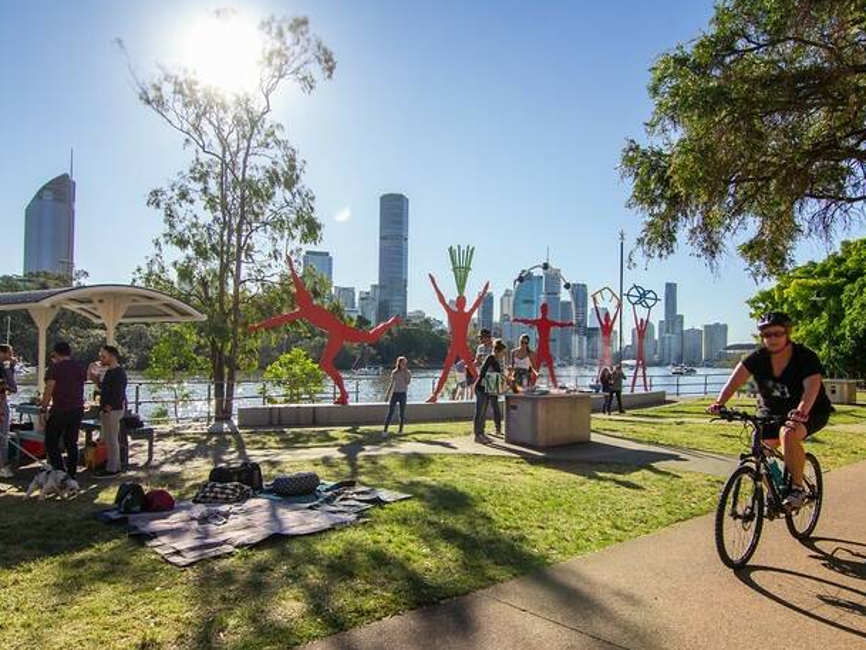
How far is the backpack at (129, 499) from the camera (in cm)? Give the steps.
Edge pixels: (129, 481), (129, 514)
True size ≈ 29.8 cm
Size in the image = 514 - 481 = 33 px
Focal length ≈ 700 px
Depth = focal length * true size / size in the image = 700 * 29.8 / 33 = 632.1 cm
